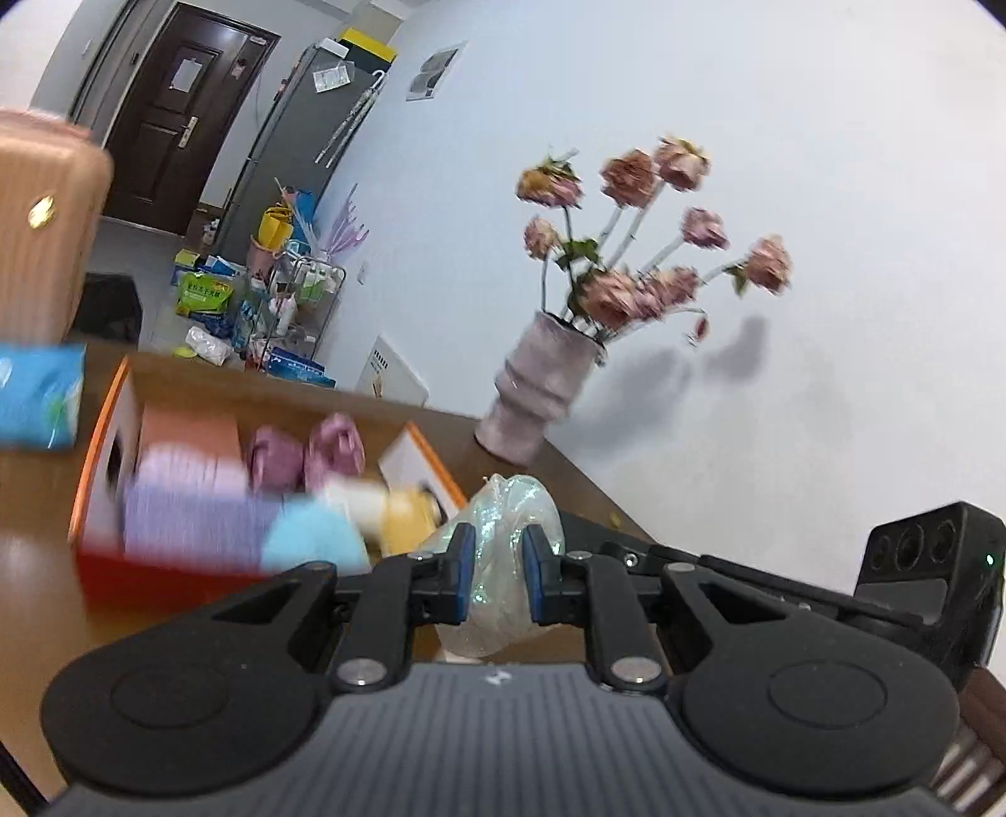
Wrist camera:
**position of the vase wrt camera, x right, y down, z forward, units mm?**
(62, -65, 703)

